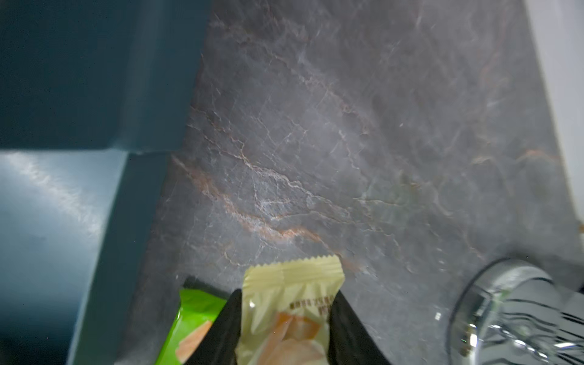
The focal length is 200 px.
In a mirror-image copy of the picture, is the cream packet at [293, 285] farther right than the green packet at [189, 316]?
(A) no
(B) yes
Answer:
A
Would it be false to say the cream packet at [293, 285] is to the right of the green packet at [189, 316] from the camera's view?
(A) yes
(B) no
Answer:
B
